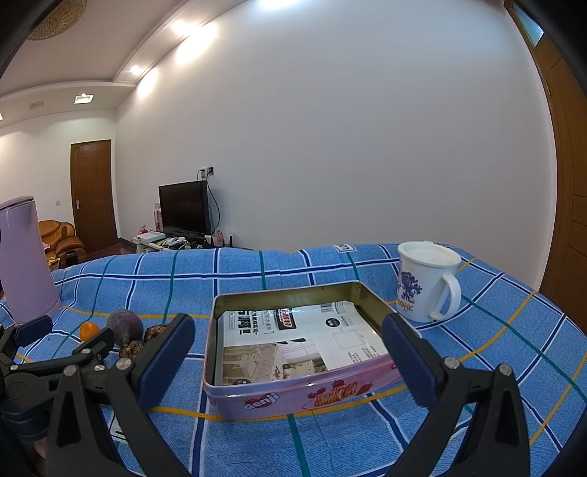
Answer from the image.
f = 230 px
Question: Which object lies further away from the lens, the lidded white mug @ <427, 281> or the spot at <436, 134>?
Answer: The spot at <436, 134>.

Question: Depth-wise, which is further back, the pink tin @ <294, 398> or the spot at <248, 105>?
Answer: The spot at <248, 105>.

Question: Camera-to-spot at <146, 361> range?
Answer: 6.3 centimeters.

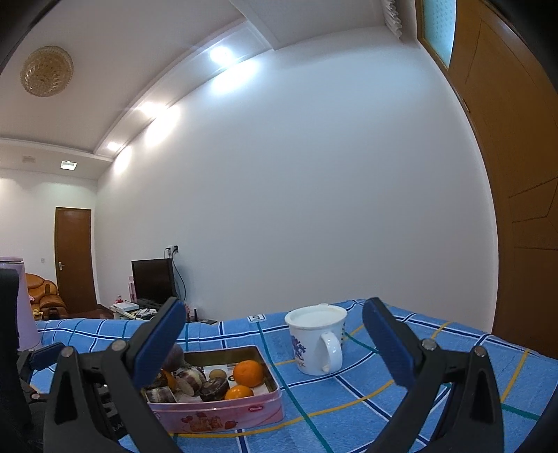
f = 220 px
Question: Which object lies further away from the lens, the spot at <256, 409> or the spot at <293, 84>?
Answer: The spot at <293, 84>.

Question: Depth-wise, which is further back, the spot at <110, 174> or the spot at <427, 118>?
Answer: The spot at <110, 174>.

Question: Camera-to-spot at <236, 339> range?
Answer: 38.3 centimeters.

